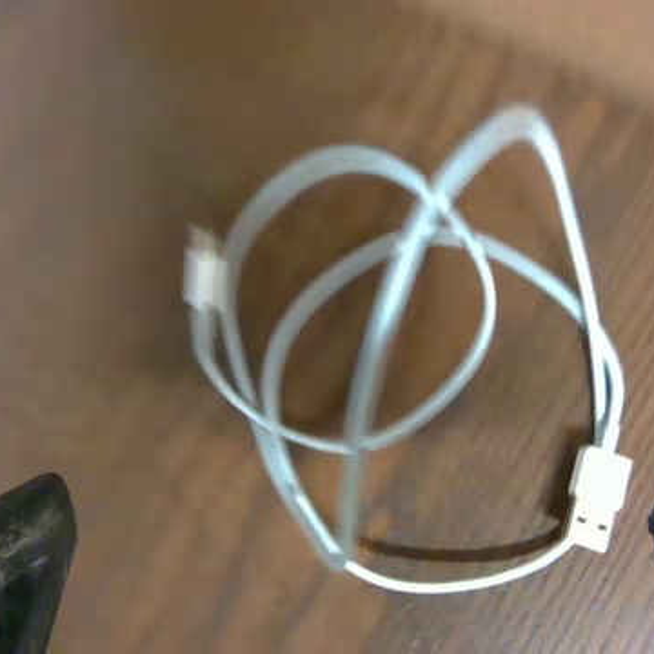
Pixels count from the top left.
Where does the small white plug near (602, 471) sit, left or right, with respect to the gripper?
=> right
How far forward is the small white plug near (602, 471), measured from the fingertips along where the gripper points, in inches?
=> 3
